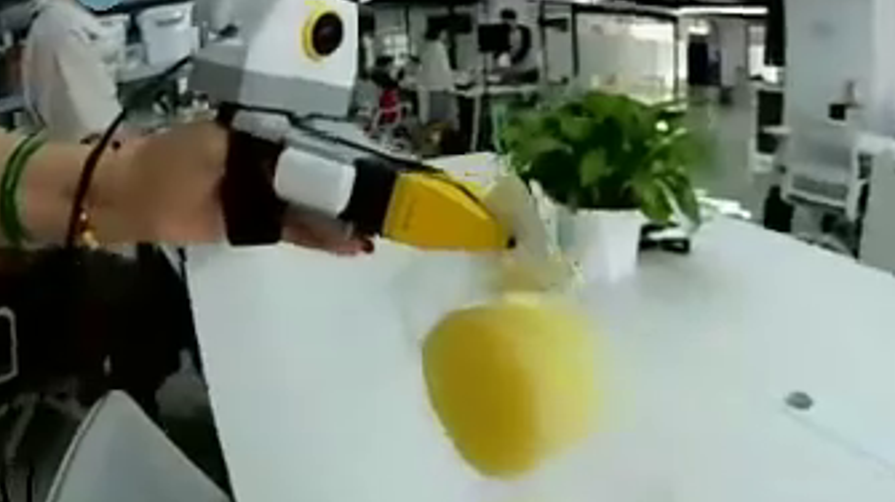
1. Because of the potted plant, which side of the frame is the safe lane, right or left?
Left
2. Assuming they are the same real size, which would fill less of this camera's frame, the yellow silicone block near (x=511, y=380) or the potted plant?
The potted plant
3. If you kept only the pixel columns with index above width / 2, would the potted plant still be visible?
Yes
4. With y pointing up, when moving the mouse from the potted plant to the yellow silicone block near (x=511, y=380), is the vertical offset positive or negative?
Negative
